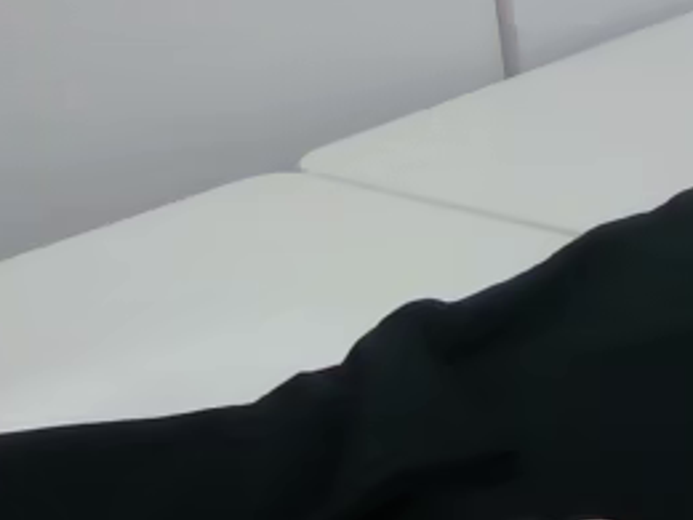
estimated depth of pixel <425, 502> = 48.3 cm
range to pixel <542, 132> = 86.5 cm
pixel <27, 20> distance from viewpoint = 89.4 cm
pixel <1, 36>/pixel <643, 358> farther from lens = pixel <1, 36>
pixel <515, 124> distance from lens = 88.8 cm
